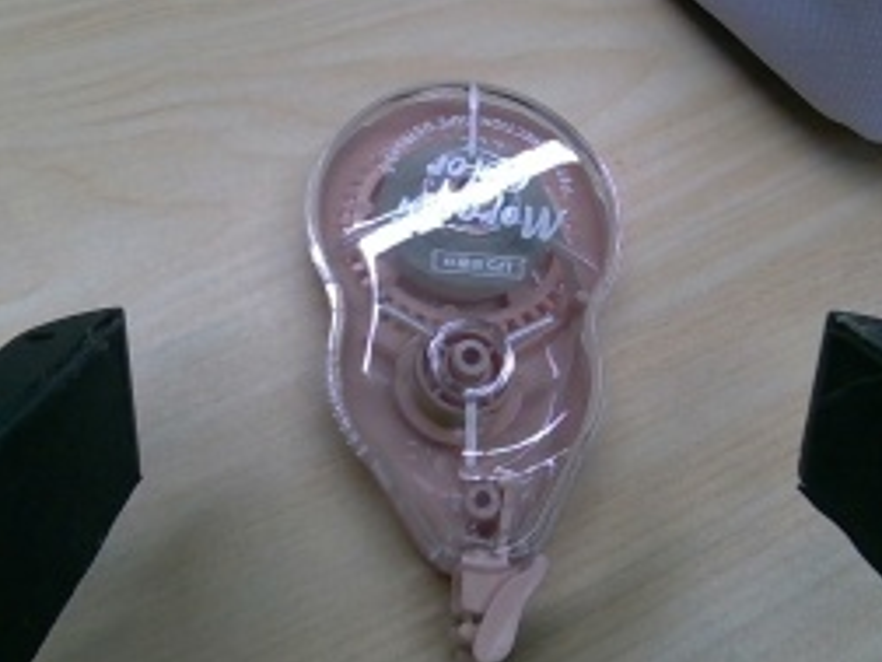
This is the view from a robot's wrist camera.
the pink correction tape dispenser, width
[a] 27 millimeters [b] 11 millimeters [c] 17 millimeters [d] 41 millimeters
d
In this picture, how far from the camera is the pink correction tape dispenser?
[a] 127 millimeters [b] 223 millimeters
a
